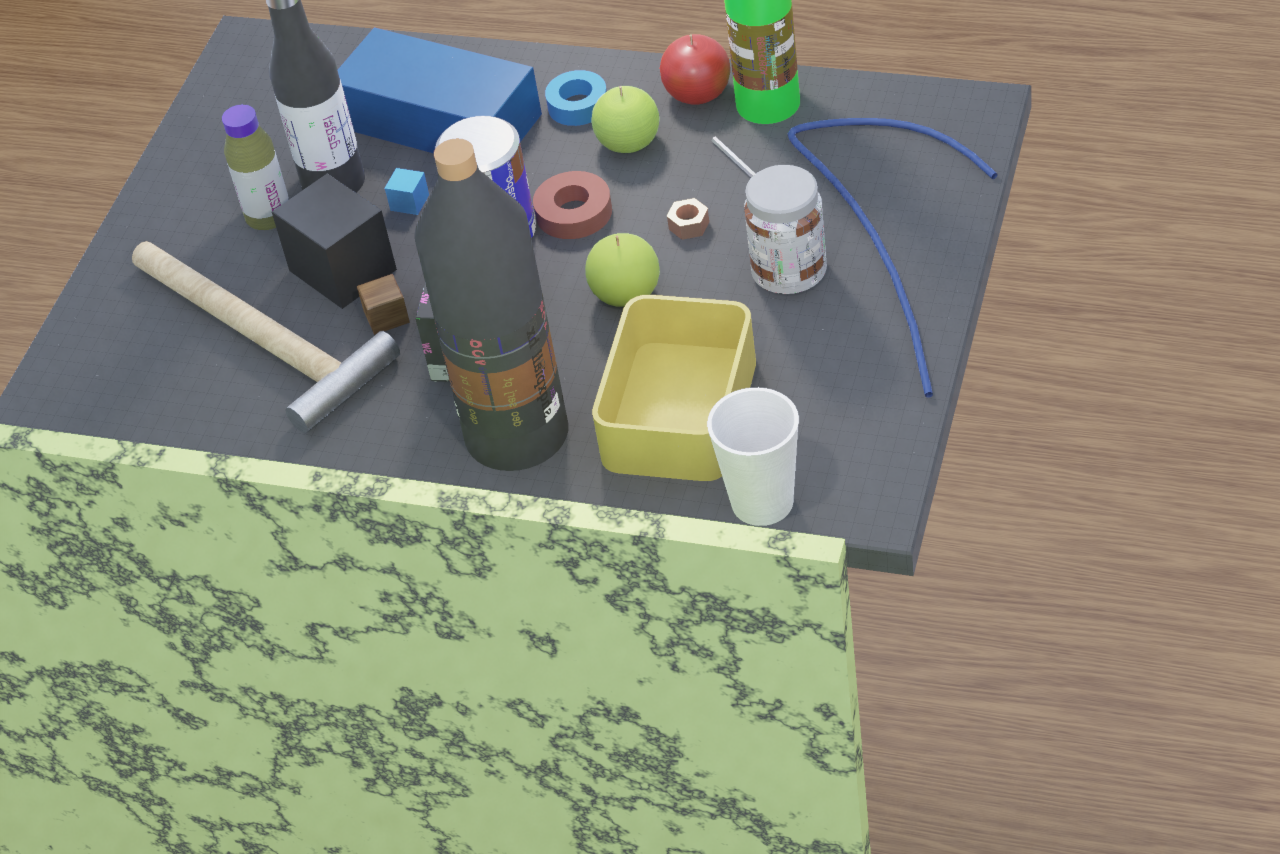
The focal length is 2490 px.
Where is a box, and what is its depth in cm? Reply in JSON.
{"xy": [334, 239], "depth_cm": 215.3}
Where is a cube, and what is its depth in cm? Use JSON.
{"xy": [383, 304], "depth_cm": 215.2}
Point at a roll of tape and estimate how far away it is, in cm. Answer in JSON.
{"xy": [576, 217], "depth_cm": 221.8}
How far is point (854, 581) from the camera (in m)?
2.997
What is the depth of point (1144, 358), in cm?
318.7
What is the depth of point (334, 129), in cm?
224.2
